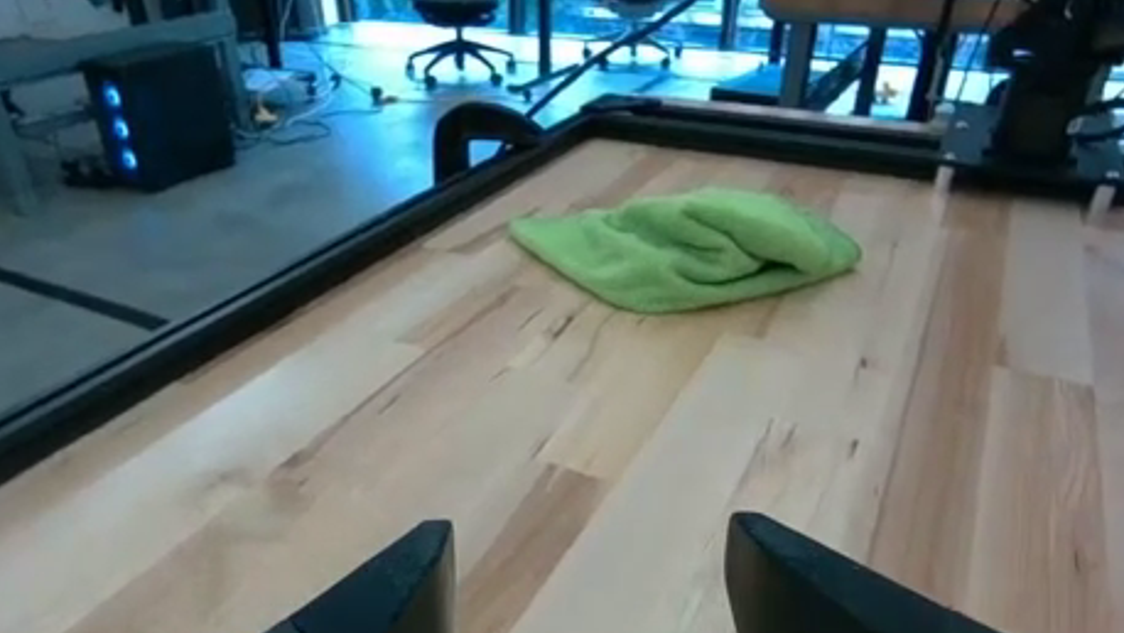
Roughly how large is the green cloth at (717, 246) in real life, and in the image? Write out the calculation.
Actual size ≈ 17.0 cm
Endpoints: (559, 270), (836, 228)
Size in pixels = √((836 − 559)² + (270 − 228)²) = 280 px
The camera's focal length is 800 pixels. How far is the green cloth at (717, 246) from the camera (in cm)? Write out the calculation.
Distance = focal length × actual size ÷ size in pixels = 800 × 17.0 ÷ 280 = 48.6 cm
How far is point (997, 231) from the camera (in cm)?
54.6
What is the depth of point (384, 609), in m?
0.076
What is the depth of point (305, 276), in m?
0.472
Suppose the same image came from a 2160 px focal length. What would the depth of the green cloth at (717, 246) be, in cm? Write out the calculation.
Distance = focal length × actual size ÷ size in pixels = 2160 × 17.0 ÷ 280 = 131.1 cm
